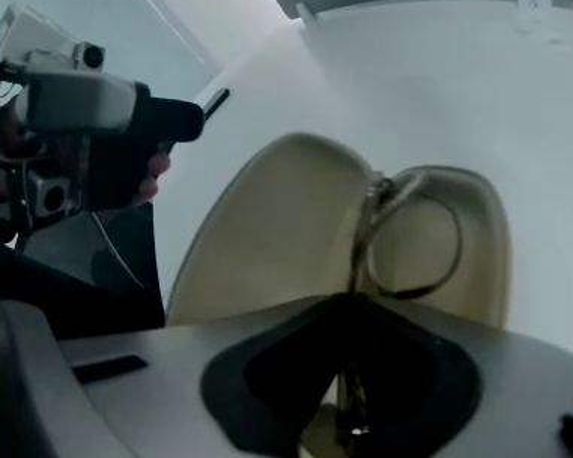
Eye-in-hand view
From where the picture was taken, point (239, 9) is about 61.1 cm away.
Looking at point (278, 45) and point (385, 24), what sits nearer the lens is point (385, 24).
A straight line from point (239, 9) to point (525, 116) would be 94.8 cm long.
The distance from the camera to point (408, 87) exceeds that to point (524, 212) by 8.3 cm.
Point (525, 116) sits 9.0 cm from the camera.
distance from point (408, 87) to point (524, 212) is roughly 15.7 cm
